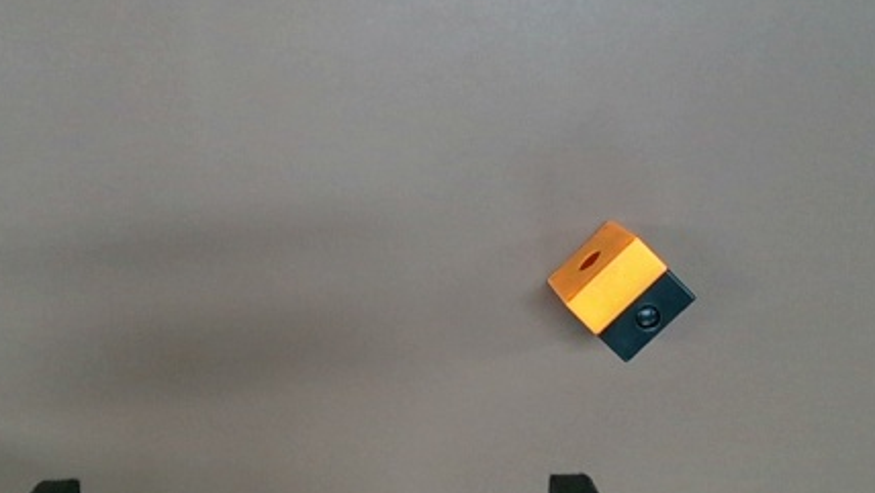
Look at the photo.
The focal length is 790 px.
The orange-capped switch is how far from the camera? Roughly is fine.
It's 23 inches away.
Ignore everything else; how wide is the orange-capped switch? Roughly is fine.
It's about 3 inches across.
